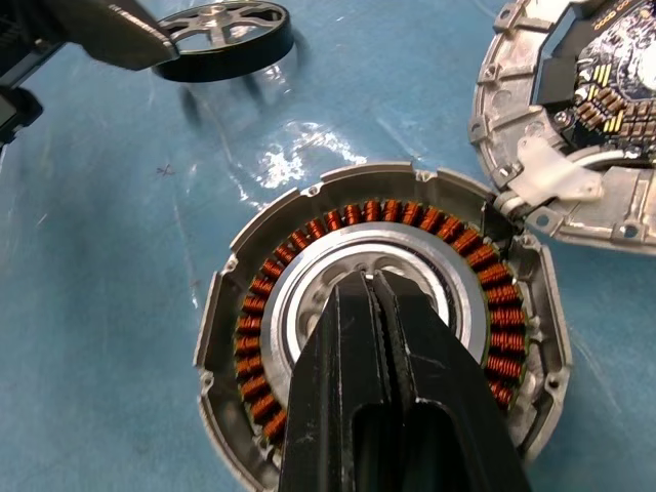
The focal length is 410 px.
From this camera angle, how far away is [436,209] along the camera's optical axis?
11.8 cm

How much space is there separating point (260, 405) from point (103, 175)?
0.630ft

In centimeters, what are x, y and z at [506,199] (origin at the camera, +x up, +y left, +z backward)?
(1.3, -4.7, -10.3)

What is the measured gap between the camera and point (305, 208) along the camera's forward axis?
0.129 m

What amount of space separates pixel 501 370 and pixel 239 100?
194 millimetres

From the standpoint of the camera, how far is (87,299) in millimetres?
191

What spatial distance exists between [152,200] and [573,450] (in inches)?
7.97

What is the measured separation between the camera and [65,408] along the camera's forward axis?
0.543ft

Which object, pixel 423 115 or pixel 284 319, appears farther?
pixel 423 115

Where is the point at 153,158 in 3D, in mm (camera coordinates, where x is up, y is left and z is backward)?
(52, 97, -228)

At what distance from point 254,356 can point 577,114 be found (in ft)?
0.348

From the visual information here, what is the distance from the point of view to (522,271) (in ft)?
0.337

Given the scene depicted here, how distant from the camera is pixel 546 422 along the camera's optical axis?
85mm

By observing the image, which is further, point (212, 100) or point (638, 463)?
point (212, 100)

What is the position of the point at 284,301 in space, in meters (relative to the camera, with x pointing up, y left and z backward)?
(-0.015, 0.011, -0.116)

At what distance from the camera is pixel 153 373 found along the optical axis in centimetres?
15.8

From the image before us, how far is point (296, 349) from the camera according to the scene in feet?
0.358

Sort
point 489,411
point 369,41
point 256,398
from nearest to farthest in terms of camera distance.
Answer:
point 489,411, point 256,398, point 369,41

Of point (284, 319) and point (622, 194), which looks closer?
point (622, 194)

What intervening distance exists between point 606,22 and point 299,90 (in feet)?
0.476

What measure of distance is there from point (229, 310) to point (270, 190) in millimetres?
77

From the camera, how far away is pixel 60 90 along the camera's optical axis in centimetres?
31.9

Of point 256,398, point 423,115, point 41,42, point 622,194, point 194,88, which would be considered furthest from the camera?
point 194,88
